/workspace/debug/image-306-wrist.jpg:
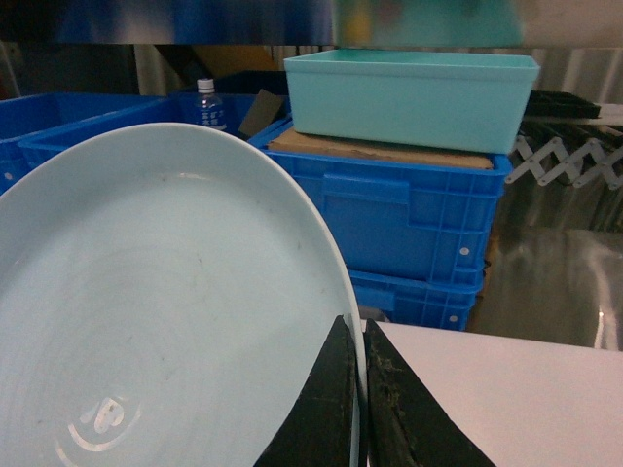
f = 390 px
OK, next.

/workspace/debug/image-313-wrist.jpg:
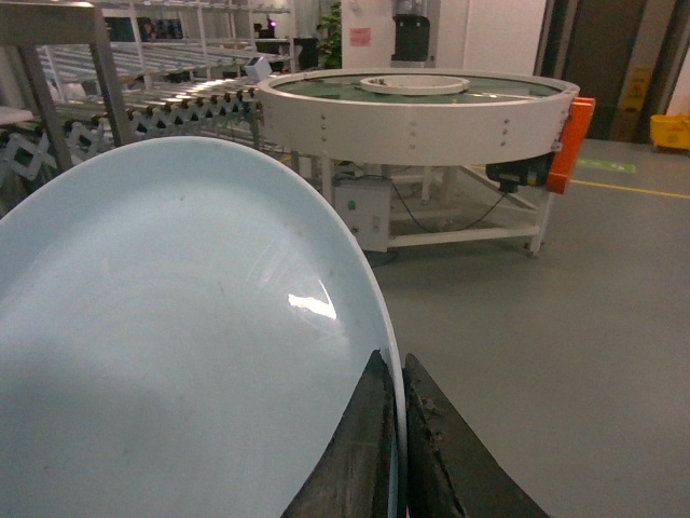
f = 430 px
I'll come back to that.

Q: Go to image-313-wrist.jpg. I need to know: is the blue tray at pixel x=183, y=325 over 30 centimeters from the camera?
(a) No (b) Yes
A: a
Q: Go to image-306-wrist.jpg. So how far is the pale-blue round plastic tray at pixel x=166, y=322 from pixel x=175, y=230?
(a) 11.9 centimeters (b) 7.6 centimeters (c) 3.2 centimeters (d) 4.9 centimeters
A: c
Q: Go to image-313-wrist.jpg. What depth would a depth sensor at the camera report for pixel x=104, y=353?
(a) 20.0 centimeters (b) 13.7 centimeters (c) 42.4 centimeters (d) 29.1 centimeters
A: b
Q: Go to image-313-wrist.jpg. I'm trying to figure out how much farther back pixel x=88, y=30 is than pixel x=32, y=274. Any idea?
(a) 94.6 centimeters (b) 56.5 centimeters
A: a
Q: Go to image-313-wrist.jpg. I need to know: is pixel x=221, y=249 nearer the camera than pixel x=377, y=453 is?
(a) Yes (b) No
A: b
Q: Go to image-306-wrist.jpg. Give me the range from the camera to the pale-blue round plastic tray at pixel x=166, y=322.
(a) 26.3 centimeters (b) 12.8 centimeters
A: b
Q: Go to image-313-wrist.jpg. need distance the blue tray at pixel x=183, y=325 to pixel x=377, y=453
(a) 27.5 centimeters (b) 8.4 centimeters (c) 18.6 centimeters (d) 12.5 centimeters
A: b
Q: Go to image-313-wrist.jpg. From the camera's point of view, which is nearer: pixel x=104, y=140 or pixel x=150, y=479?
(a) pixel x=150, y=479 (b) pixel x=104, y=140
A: a
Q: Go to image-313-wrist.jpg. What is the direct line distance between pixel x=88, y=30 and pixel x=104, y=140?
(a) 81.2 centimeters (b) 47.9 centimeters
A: a
